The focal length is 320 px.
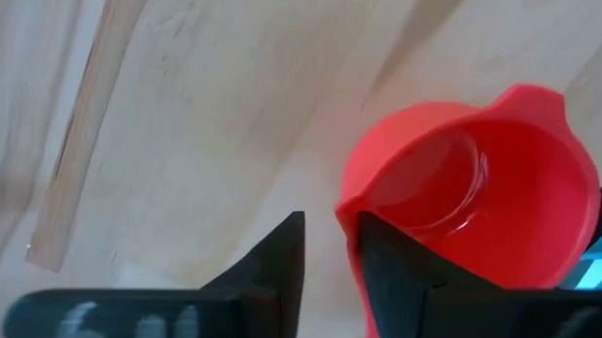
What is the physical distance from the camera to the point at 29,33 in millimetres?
121

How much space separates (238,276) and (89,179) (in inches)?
4.63

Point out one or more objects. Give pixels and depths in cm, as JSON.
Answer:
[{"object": "red cup", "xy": [478, 188], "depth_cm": 13.7}]

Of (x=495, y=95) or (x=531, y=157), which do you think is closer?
(x=531, y=157)

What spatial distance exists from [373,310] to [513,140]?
7.6cm

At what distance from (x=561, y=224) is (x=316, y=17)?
11.5 cm

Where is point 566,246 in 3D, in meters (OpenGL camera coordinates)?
(0.089, -0.026, -0.103)

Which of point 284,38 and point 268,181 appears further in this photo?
point 268,181

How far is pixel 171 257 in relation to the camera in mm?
160

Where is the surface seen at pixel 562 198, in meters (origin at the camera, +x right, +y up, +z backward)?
(0.088, -0.010, -0.104)

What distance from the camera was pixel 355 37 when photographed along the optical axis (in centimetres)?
12.5

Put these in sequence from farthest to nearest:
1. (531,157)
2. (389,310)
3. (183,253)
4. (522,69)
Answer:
(183,253) → (522,69) → (531,157) → (389,310)

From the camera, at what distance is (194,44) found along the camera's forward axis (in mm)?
125

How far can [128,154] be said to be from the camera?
0.460ft

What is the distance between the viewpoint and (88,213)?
150 millimetres

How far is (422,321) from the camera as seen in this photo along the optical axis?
60mm

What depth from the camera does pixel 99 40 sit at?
123mm

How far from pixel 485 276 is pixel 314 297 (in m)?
0.089
